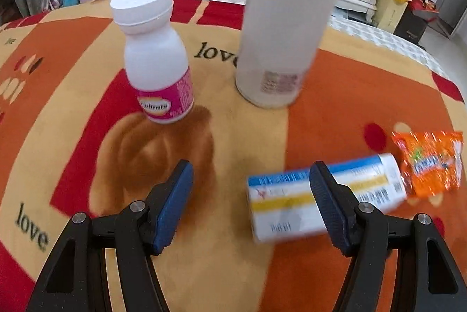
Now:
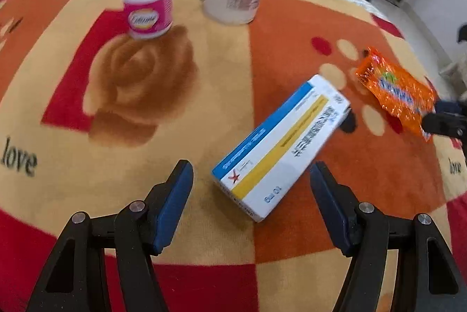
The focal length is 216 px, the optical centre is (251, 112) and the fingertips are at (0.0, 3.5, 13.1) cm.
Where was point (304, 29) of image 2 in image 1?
[357, 109]
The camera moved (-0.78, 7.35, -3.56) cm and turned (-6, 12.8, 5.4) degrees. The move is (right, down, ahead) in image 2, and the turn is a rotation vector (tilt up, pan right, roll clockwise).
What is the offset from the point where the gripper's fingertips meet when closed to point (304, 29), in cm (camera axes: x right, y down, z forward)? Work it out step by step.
Same point in image 1: (357, 109)
Lens distortion: too large to triangulate
Depth ~ 25.5 cm
Right of the camera ~ 6.8 cm
Down from the camera ~ -10.6 cm
Offset = (right, down, depth) - fingertips = (6.8, -10.6, 25.5) - (0.0, 3.5, 13.1) = (6.8, -14.1, 12.4) cm
Between the fingers? no
